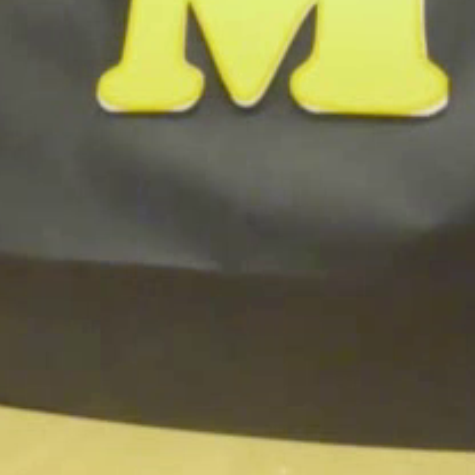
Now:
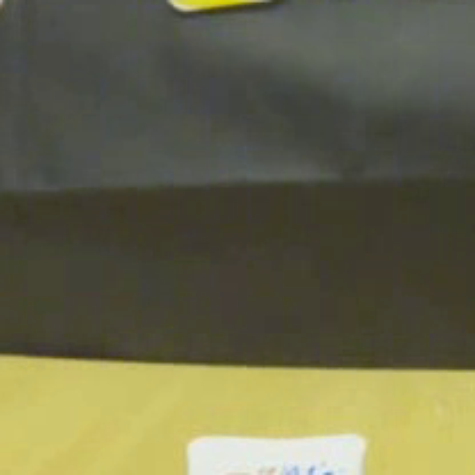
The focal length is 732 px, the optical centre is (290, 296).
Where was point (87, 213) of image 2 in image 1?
[2, 275]
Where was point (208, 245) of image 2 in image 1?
[100, 314]
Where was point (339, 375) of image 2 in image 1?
[198, 435]
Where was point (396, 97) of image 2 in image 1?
[271, 204]
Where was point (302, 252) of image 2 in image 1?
[178, 327]
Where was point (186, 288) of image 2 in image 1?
[76, 349]
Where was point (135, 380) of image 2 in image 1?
[24, 422]
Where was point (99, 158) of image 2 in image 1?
[18, 229]
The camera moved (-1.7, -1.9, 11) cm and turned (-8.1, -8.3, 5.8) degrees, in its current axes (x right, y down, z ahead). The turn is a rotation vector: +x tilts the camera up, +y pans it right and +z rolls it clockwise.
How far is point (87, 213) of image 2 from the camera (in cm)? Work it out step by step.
Match in image 1: (2, 275)
Lens distortion: too large to triangulate
Estimated depth ≈ 63.7 cm
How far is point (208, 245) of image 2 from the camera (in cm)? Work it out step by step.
Match in image 1: (100, 314)
Lens distortion: too large to triangulate
Estimated depth ≈ 62.0 cm
